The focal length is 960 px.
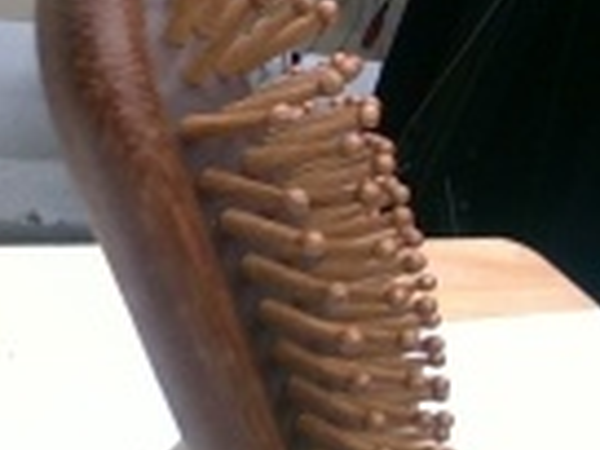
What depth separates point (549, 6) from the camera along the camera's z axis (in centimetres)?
140.5

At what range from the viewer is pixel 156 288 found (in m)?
0.111

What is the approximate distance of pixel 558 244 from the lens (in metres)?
1.609

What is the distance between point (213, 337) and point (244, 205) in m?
0.016

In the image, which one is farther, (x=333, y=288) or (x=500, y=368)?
(x=500, y=368)

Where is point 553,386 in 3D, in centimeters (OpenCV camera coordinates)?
(11.9, 7.6, 47.8)

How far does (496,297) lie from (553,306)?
0.128 ft

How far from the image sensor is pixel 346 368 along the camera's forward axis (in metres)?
0.125

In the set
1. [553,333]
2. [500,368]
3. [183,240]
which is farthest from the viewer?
[553,333]

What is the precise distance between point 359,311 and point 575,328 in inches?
17.05

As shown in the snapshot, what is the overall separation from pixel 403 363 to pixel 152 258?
0.143 ft

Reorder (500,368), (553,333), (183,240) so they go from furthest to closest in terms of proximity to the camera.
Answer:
1. (553,333)
2. (500,368)
3. (183,240)

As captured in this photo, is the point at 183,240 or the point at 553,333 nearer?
the point at 183,240

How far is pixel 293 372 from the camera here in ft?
0.407

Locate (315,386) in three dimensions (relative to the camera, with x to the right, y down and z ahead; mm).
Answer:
(2, 21, 125)

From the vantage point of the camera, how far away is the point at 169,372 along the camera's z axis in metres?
0.121

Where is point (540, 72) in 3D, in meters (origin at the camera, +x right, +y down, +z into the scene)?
(0.349, -0.226, 1.465)

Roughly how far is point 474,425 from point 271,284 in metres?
0.329

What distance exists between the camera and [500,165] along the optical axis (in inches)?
60.51

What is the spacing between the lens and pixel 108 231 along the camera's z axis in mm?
110

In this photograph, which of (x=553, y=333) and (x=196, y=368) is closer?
(x=196, y=368)

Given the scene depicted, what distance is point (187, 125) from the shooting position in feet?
0.357

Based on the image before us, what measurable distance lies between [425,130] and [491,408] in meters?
1.069
